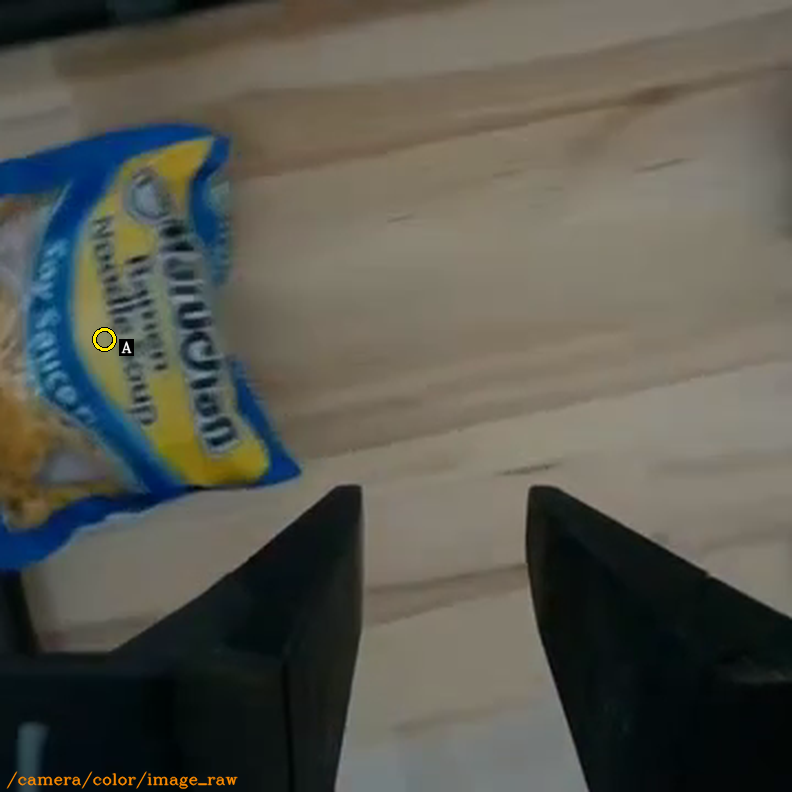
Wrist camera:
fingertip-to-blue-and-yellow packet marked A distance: 16.9 centimetres.
